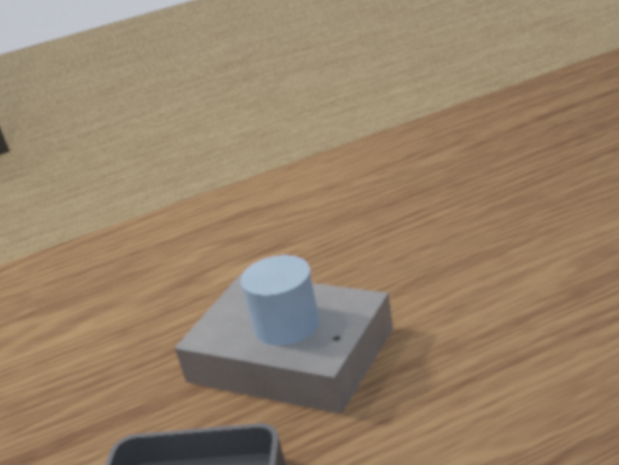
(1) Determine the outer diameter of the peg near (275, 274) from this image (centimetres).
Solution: 4.4 cm
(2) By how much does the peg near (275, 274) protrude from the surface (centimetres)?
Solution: 3.9 cm
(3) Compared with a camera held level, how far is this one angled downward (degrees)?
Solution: 29 deg
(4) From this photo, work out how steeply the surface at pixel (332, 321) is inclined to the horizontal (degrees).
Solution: 0 deg
